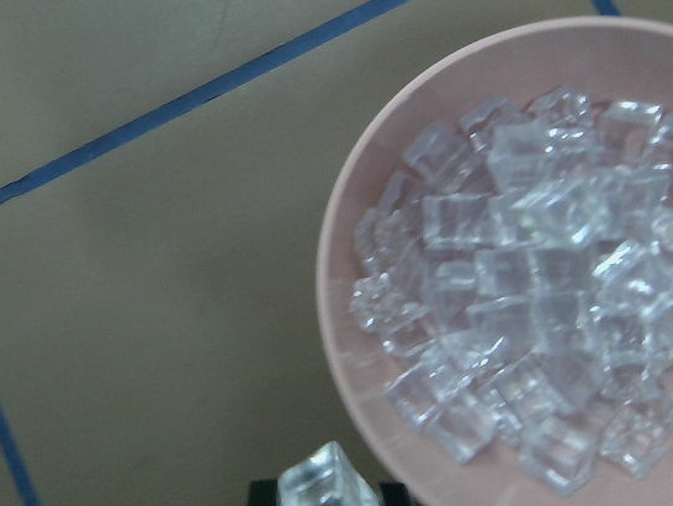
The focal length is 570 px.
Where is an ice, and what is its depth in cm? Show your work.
Position in the image: (636, 441)
Edges: (620, 466), (649, 418)
Apparent span = √((649 - 620)² + (466 - 418)²) = 56 px
Physical span ≈ 2.4 cm
Distance = focal length · physical span / apparent span = 570 · 2.4 / 56 = 24.4 cm
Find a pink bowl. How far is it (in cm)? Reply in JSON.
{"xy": [611, 58], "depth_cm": 23.0}
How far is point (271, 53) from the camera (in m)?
0.322
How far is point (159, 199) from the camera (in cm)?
32.5
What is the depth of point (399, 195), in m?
0.267
